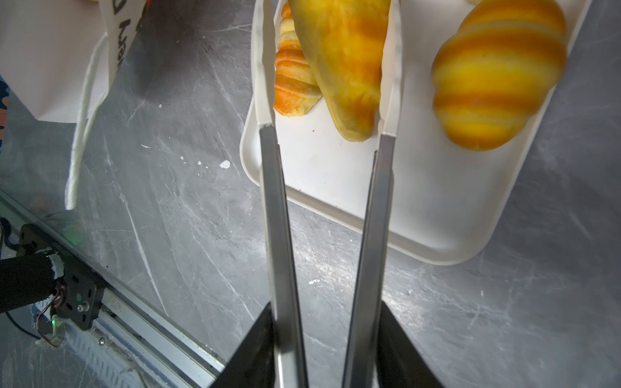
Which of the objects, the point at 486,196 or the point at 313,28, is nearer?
the point at 313,28

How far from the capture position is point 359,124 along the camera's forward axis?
5.96 inches

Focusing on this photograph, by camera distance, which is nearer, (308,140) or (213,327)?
(308,140)

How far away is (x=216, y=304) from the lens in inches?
9.53

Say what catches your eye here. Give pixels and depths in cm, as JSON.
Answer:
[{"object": "tray", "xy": [419, 208], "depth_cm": 17.5}, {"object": "croissant", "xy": [343, 60], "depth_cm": 13.4}]

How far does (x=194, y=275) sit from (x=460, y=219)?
278mm

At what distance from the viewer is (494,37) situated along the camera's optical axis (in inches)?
4.63

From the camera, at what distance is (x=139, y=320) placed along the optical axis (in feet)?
0.910

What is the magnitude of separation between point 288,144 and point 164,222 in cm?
18.9

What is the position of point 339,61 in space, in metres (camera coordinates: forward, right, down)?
(0.135, 0.009, -0.073)

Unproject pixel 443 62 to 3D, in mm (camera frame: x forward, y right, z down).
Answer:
(141, 77, -76)

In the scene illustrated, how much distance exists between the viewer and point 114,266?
0.967 feet

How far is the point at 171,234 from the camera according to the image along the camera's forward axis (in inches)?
10.31

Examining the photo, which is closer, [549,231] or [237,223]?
[549,231]

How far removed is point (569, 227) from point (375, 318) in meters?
0.170

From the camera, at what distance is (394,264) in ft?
0.603

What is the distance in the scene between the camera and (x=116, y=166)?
29.2cm

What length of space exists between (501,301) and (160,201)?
0.355m
